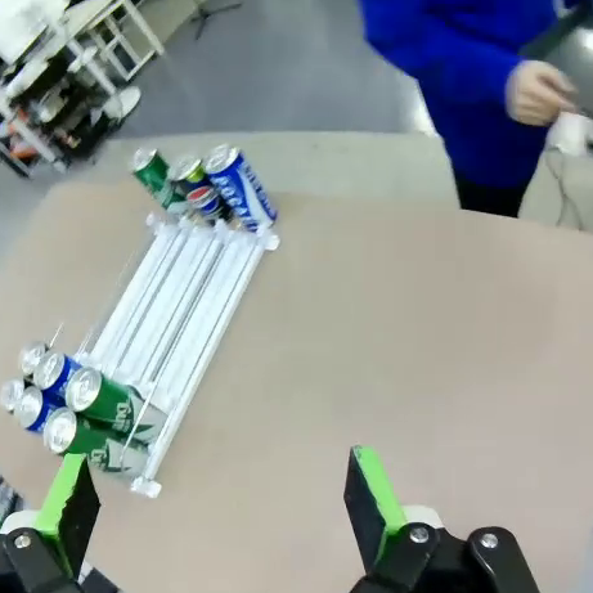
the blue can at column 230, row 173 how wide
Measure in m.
0.052 m
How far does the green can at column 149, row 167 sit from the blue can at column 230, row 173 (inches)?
Estimated: 6.1 in.
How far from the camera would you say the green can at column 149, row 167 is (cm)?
That's 67.4 cm.
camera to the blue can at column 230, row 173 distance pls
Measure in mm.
It's 585 mm away.
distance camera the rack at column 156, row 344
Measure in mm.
Its depth is about 657 mm.
